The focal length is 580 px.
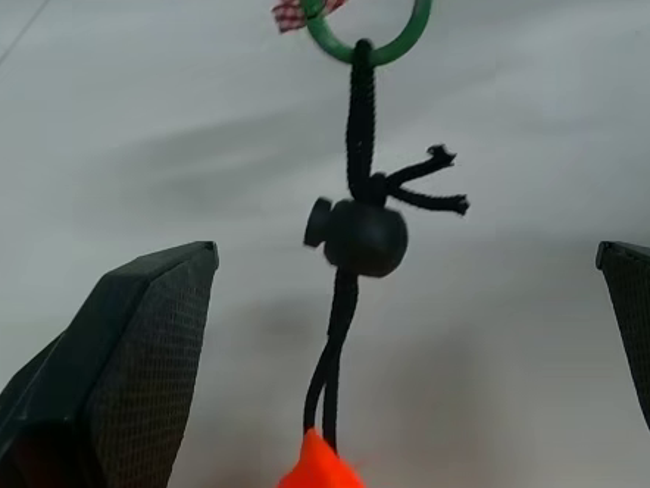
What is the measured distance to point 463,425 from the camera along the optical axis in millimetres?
130

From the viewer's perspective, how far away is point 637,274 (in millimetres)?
89

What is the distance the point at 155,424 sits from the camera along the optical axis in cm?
7.5

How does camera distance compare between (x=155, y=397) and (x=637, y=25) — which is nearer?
(x=155, y=397)

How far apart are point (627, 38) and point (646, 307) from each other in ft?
0.652

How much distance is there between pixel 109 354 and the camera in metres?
0.065

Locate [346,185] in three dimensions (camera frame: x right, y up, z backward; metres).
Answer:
(0.007, 0.019, -0.188)

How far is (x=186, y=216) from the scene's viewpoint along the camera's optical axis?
0.628ft

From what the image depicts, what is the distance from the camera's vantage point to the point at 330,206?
0.110 metres

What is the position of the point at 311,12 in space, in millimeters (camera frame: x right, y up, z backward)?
(-3, 46, -113)

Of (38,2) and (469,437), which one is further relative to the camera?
(38,2)

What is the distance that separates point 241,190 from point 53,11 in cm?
20.1

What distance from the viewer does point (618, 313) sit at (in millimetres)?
96

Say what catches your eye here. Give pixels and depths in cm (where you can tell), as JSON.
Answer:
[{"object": "toggle", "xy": [362, 234], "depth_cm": 10.4}, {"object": "cord", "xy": [353, 175]}]

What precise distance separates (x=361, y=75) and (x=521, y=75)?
13.7 centimetres

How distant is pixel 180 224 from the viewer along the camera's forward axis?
0.188 metres

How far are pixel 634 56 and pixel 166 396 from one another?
9.17 inches

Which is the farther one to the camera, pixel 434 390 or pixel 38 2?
pixel 38 2
